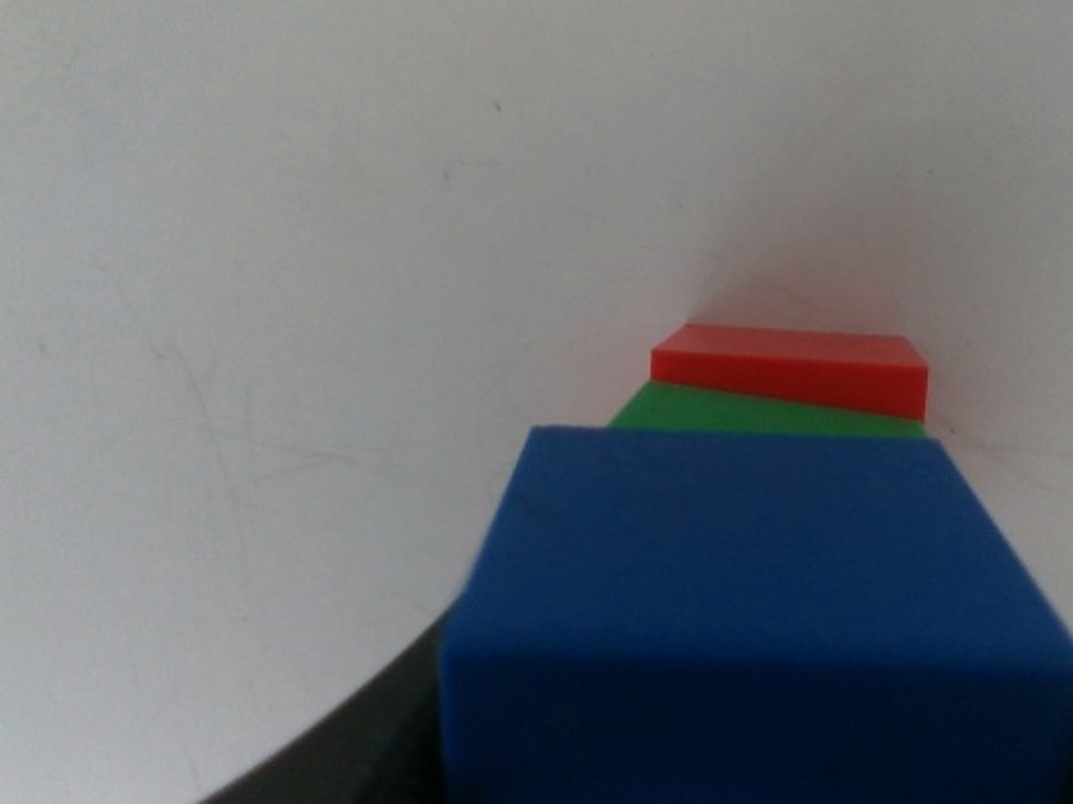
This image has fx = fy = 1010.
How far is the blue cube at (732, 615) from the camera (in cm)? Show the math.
Actual size ~ 6.1 cm
Edges: (452, 615), (1053, 615)
Size in pixels = 1053 - 452 = 601 px
Depth = focal length * actual size / size in pixels = 1010 * 6.1 / 601 = 10.3 cm
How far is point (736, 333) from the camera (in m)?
0.226
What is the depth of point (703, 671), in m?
0.096
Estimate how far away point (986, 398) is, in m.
0.235
